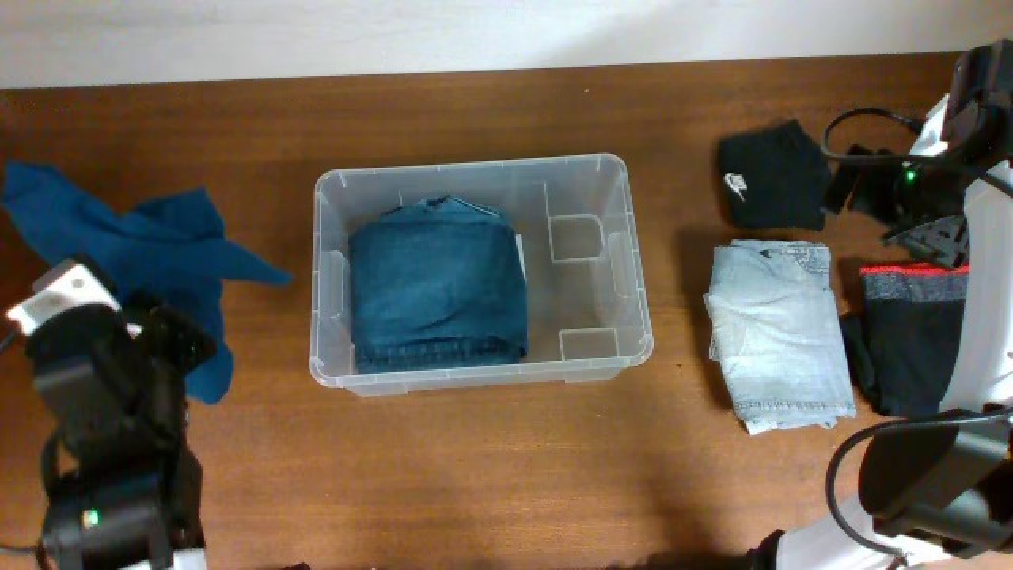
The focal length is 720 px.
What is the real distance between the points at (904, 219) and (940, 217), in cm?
3.6
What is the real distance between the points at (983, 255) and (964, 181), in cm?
6.5
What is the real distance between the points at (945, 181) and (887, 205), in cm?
8.8
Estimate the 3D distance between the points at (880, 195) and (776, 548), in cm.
34.7
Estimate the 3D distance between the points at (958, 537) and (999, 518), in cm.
2.9
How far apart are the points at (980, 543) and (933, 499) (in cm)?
5.9
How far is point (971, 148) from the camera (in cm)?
51.1
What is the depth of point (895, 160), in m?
0.67
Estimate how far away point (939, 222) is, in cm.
62.6
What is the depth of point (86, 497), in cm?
44.6
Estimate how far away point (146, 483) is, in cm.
44.8
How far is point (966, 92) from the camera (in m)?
0.58
